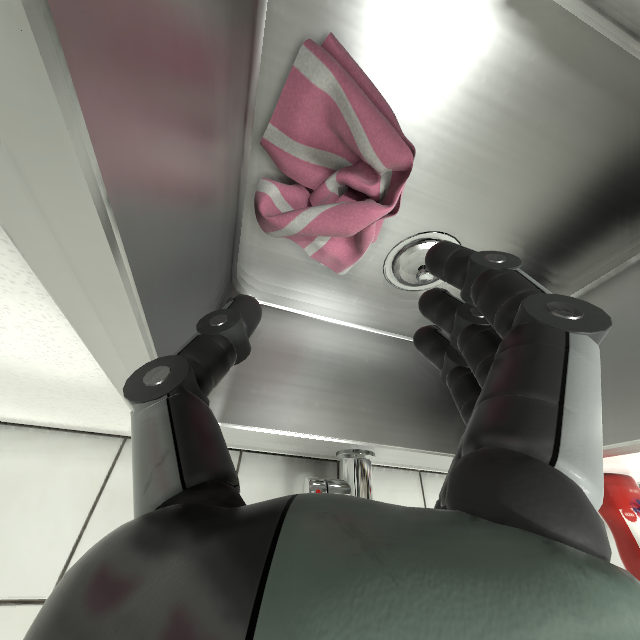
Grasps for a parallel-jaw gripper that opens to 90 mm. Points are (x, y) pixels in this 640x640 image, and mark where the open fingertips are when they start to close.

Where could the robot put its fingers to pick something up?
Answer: [[309, 244], [342, 166]]

